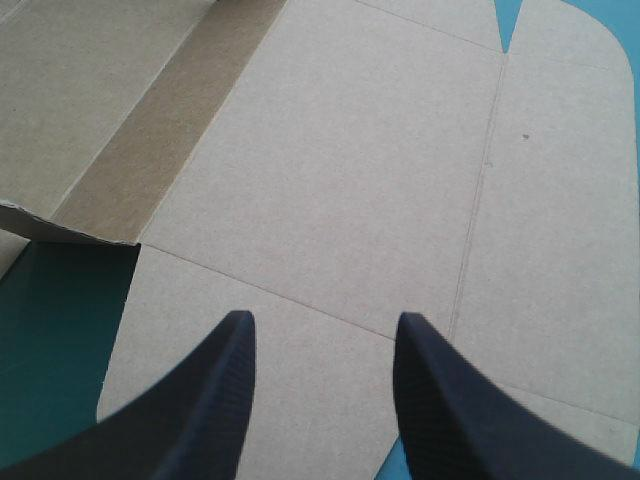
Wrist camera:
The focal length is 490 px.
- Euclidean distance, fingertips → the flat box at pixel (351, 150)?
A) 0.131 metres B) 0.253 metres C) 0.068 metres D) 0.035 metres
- B) 0.253 metres
